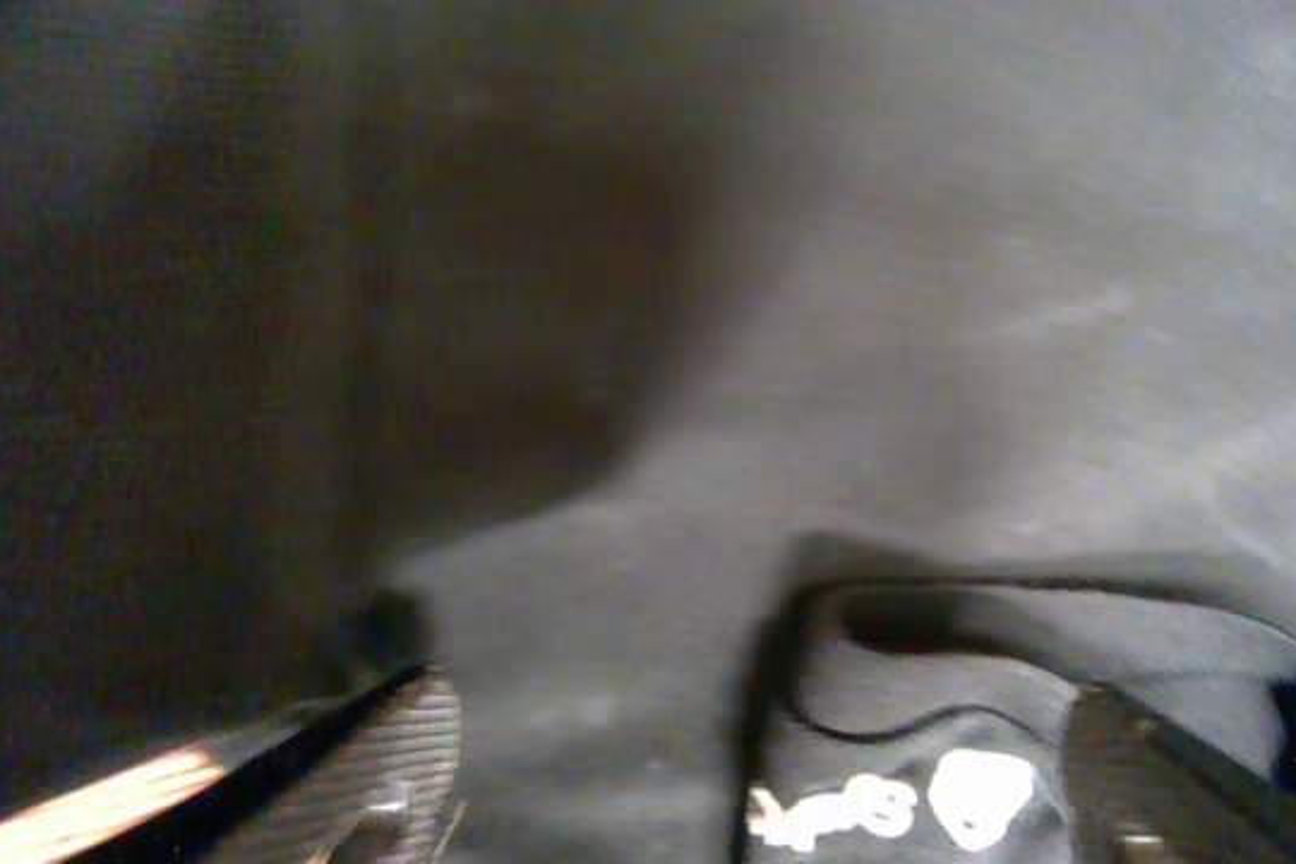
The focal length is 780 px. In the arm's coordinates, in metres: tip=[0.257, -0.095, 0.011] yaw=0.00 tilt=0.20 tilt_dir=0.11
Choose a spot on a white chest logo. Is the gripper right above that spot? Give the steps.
White chest logo: pixel (870, 805)
Where the gripper would land: (725, 595)
Gap right in the image: about 0.023 m
Gap up in the image: about -0.041 m
Image right, in the arm's axes = (cos(yaw), sin(yaw)) = (cos(0.00), sin(0.00)) = (1.000, 0.000)
Image up, in the arm's axes = (-sin(yaw), cos(yaw)) = (0.000, 1.000)
Move = gap right * image right + gap up * image up = 0.023 * (1.000, 0.000) + (-0.041) * (0.000, 1.000) = (0.023, -0.041) m
New position = tip + move = (0.257, -0.095) + (0.023, -0.041) = (0.280, -0.136) m
Distance to move = sqrt(0.023^2 + (-0.041)^2) = 0.047 m
Lined up (within 0.02 m)? 0.047 >= 0.02, so no
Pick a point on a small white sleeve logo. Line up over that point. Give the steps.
Small white sleeve logo: pixel (982, 781)
Where the gripper would land: (725, 595)
Gap right in the image: about 0.044 m
Gap up in the image: about -0.040 m
Image right, in the arm's axes = (cos(yaw), sin(yaw)) = (cos(0.00), sin(0.00)) = (1.000, 0.000)
Image up, in the arm's axes = (-sin(yaw), cos(yaw)) = (0.000, 1.000)
Move = gap right * image right + gap up * image up = 0.044 * (1.000, 0.000) + (-0.040) * (0.000, 1.000) = (0.044, -0.040) m
New position = tip + move = (0.257, -0.095) + (0.044, -0.040) = (0.301, -0.135) m
Distance to move = sqrt(0.044^2 + (-0.040)^2) = 0.059 m
Lined up before the move (within 0.02 m)? 0.059 >= 0.02, so no
